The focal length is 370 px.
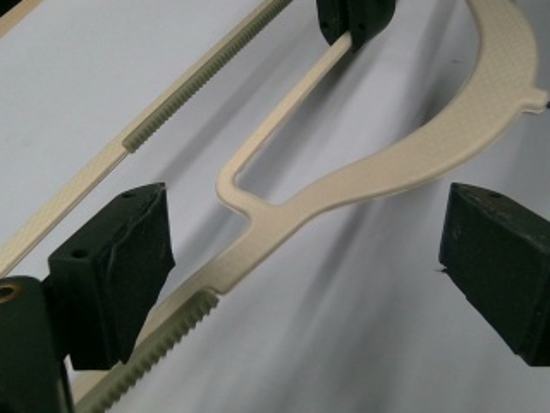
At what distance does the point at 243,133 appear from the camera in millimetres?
206

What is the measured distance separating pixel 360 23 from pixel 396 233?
0.085 metres

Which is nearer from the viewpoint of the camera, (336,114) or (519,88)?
(519,88)

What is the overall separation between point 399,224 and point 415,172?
0.057m

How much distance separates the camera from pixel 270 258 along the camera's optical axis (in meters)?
0.161

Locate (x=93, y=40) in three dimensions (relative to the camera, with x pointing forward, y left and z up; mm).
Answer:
(295, 143, 131)

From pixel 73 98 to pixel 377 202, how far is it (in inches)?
8.63

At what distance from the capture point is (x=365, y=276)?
0.149m

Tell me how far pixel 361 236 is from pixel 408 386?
0.194ft

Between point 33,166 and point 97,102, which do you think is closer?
point 33,166

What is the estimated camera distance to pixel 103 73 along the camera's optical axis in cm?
26.7

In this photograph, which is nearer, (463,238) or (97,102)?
(463,238)

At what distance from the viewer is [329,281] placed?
15.1 cm

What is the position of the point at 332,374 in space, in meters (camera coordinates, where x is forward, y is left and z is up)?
(0.132, -0.021, -0.060)

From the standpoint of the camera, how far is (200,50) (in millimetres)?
257

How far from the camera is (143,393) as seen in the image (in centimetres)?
14.2

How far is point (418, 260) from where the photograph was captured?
0.483ft
